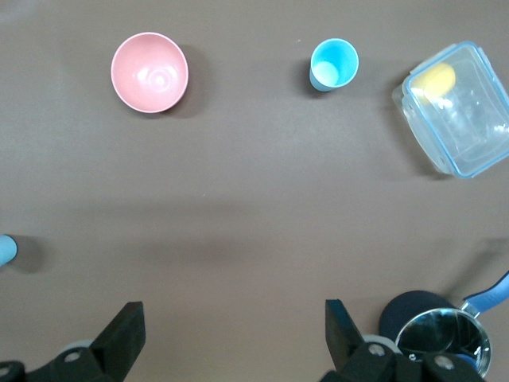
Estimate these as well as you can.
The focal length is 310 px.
Side to side, the width of the pink bowl is about 13.7 centimeters.
The black pot seen at (441, 343) and the pink bowl seen at (149, 72) sit about 76.2 centimeters from each other.
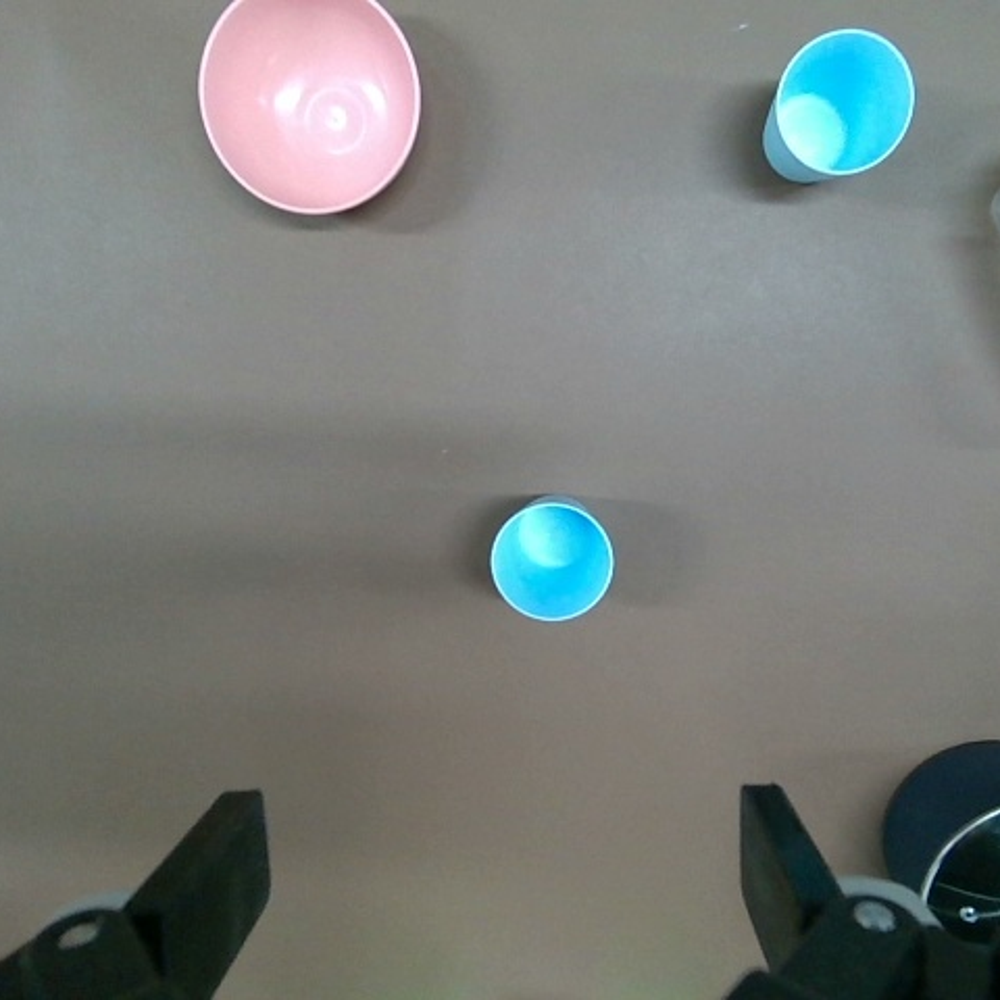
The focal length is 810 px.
Side to side, the width of the sky-blue cup is about 8.5 centimeters.
